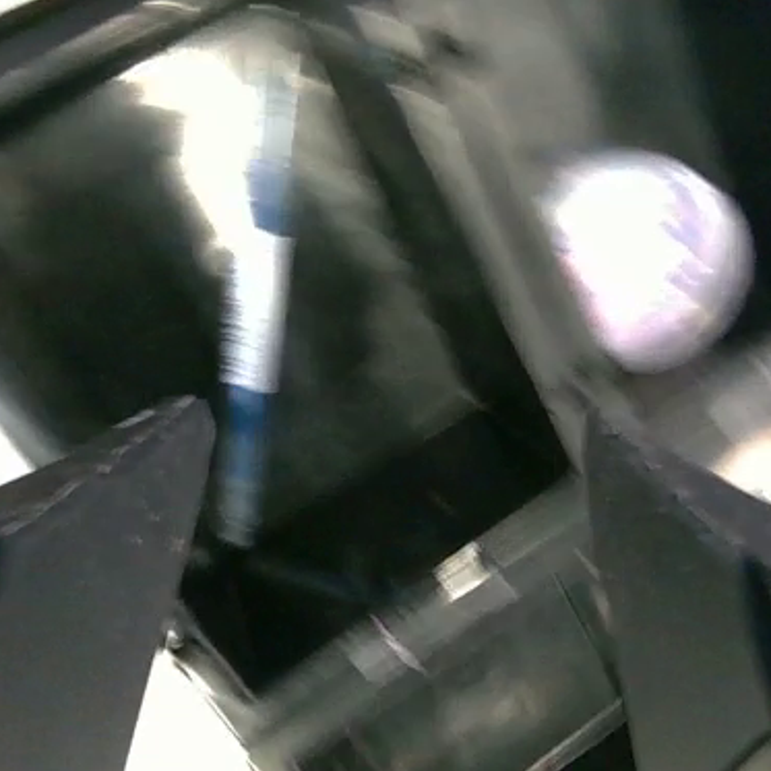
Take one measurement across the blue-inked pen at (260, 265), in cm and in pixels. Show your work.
True size ≈ 15.4 cm
Edges: (230, 543), (284, 56)
Apparent size = √((284 - 230)² + (543 - 56)²) = 490 px
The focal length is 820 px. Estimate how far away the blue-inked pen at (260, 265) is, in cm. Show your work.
Depth = focal length · true size / apparent size = 820 · 15.4 / 490 = 25.8 cm
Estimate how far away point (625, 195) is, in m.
0.233
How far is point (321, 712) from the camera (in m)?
0.205
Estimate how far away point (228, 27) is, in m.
0.235
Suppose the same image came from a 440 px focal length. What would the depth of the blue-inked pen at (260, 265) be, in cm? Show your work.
Depth = focal length · true size / apparent size = 440 · 15.4 / 490 = 13.8 cm
